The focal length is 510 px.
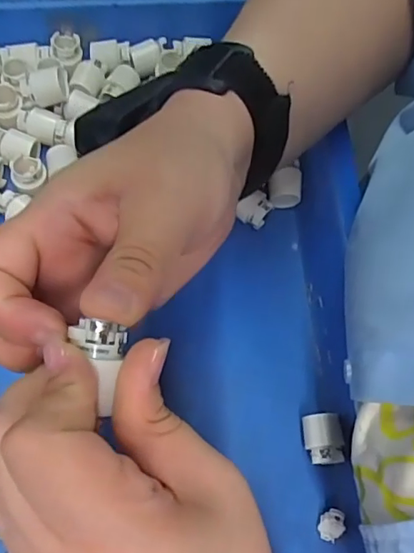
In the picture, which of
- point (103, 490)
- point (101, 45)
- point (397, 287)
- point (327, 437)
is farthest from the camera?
point (101, 45)

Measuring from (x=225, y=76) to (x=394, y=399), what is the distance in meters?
0.147

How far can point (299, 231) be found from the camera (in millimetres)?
349

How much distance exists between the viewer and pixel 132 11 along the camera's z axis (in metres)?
0.360

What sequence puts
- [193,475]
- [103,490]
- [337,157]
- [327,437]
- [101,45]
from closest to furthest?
[103,490]
[193,475]
[327,437]
[337,157]
[101,45]

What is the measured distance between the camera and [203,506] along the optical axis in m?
0.142

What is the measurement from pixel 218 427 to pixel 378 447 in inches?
4.07

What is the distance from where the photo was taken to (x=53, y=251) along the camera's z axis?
0.574 feet

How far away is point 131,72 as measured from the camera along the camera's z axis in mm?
357

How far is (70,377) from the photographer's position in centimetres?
13.9

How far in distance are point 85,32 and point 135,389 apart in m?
0.292

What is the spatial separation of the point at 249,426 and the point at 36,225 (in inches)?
7.18

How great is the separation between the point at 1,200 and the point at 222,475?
226 millimetres

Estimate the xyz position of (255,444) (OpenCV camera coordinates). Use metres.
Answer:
(0.028, 0.099, 0.295)

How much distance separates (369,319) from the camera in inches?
8.92

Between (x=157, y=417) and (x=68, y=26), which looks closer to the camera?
(x=157, y=417)

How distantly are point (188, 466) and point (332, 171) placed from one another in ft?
0.745

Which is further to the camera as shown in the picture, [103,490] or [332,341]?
[332,341]

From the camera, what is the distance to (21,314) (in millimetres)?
155

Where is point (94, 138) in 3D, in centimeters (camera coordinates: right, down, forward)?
(-5.5, -6.5, 25.6)

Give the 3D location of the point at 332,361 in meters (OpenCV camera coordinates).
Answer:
(0.072, 0.050, 0.302)

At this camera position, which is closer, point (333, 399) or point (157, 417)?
point (157, 417)

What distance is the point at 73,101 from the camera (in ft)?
1.125
